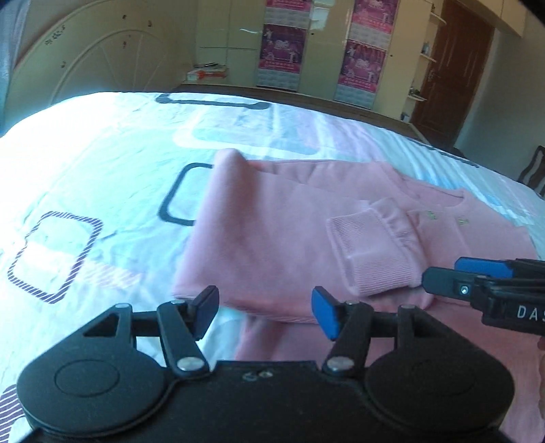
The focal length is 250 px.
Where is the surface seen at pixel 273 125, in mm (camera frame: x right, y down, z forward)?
(12, -186, 420)

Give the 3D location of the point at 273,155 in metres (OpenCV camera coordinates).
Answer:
(0.009, -0.107, 0.348)

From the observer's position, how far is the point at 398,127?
5.313 ft

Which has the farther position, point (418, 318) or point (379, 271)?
point (379, 271)

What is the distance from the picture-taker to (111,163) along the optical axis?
29.9cm

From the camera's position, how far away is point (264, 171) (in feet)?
1.009

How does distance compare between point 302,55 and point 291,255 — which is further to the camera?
point 302,55

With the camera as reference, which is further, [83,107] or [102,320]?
[83,107]

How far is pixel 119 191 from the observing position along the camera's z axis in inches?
10.34

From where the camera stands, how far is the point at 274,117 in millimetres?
447

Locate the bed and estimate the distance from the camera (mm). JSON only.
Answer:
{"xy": [102, 164], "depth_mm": 295}

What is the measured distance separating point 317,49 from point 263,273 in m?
2.395

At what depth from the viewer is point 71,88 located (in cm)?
67.0

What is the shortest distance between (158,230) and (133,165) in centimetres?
13.3

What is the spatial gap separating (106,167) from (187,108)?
224 mm

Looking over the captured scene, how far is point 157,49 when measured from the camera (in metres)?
1.230

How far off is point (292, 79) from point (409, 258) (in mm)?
2363

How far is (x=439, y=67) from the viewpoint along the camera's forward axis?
202.2 cm
